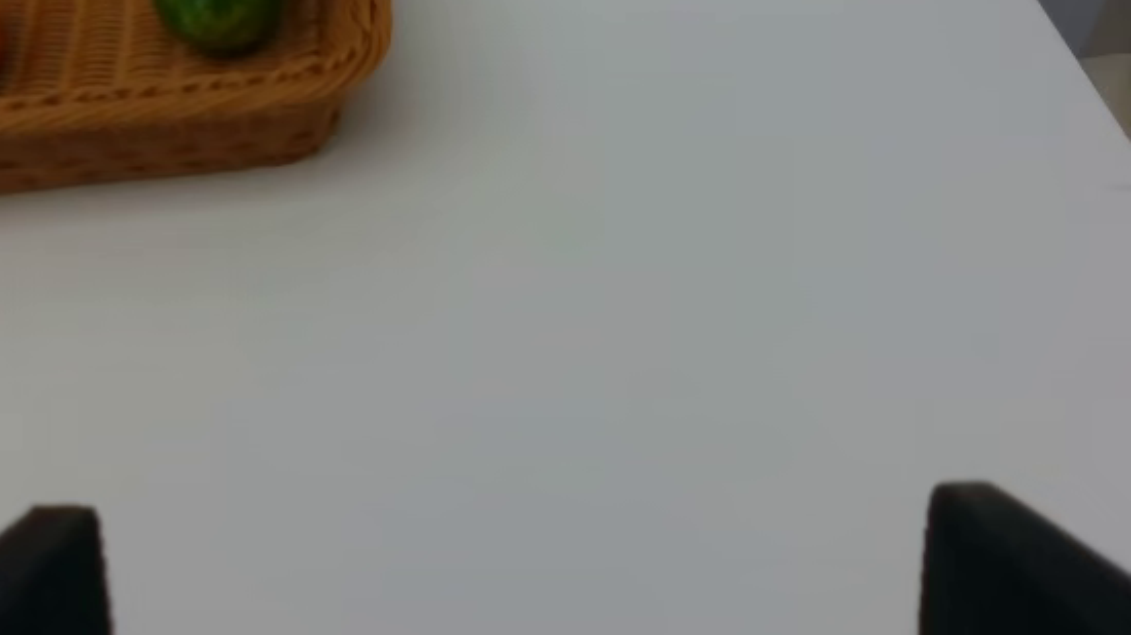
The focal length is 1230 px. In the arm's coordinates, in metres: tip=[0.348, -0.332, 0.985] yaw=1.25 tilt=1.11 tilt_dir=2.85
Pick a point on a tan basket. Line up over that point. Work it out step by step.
Tan basket: at (95, 99)
Spot straight below the gripper: below the image
Gap right in the image: about -0.149 m
Gap up in the image: about 0.275 m
Image right, in the arm's axes = (cos(yaw), sin(yaw)) = (cos(1.25), sin(1.25)) = (0.315, 0.949)
Image up, in the arm's axes = (-sin(yaw), cos(yaw)) = (-0.949, 0.315)
Move = gap right * image right + gap up * image up = -0.149 * (0.315, 0.949) + 0.275 * (-0.949, 0.315) = (-0.308, -0.055) m
New position = tip + move = (0.348, -0.332) + (-0.308, -0.055) = (0.040, -0.387) m
Length of the move = sqrt((-0.308)^2 + (-0.055)^2) = 0.313 m
Lined up already (within 0.02 m)? 0.313 >= 0.02, so no
